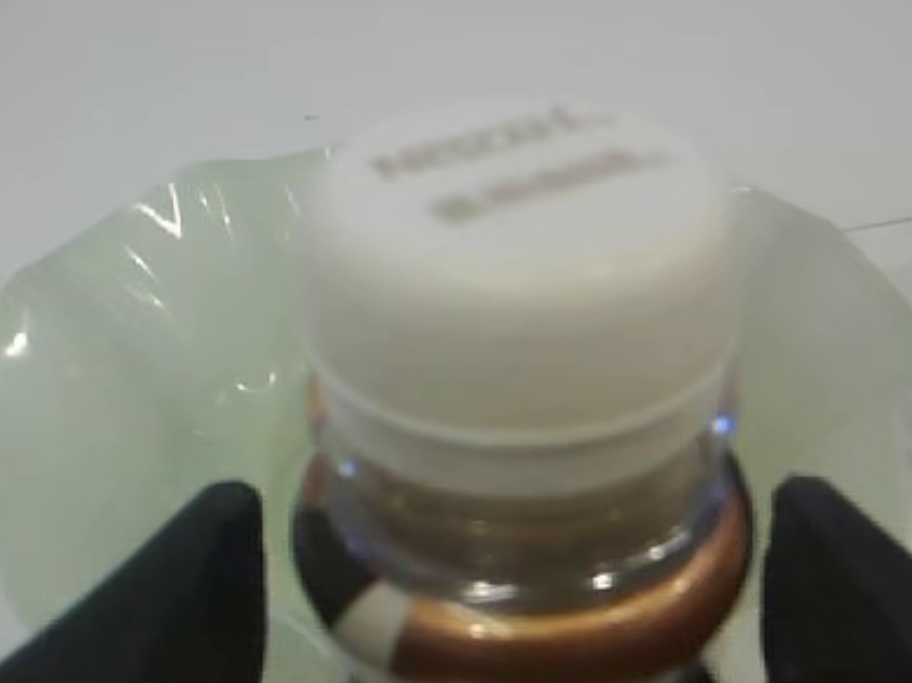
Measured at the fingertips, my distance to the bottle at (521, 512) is 4.5 cm.
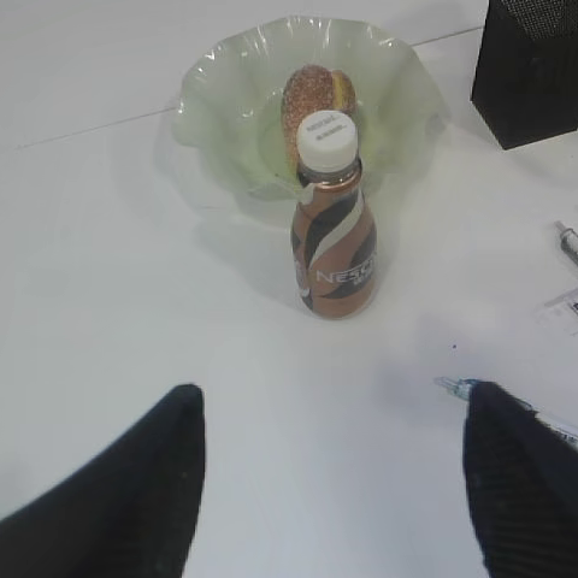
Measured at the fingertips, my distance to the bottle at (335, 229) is 23.7 cm.
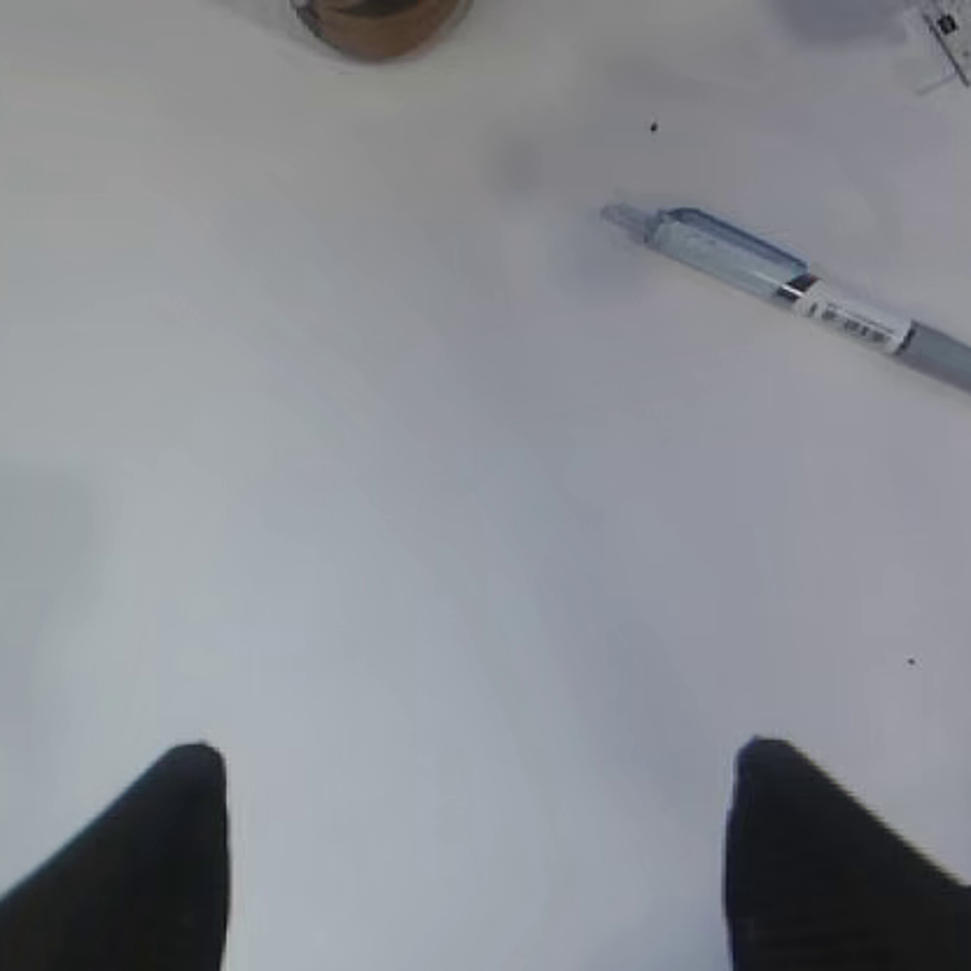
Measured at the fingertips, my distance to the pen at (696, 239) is 26.3 cm.
